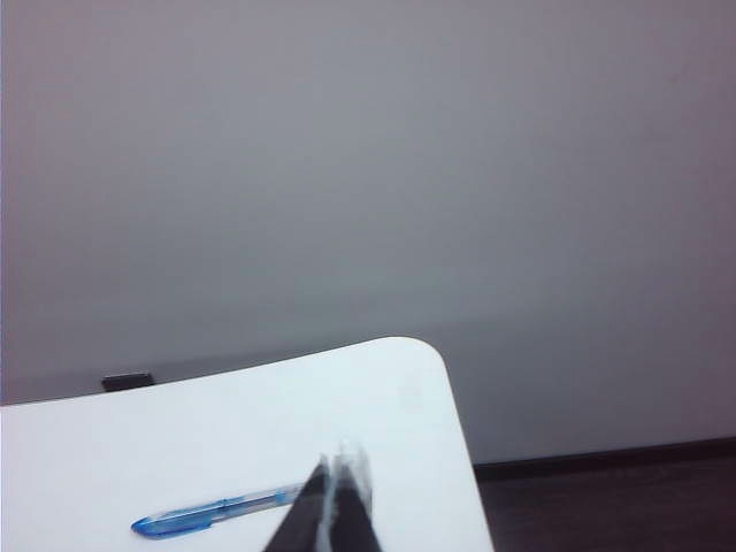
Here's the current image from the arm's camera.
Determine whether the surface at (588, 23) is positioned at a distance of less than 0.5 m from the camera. No.
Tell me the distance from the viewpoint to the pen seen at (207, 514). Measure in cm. 37.9 cm.
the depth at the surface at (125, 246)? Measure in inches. 31.2 in.
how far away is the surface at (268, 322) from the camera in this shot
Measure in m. 0.887 m.
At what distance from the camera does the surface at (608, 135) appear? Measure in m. 0.752 m.
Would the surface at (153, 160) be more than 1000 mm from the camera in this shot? No.
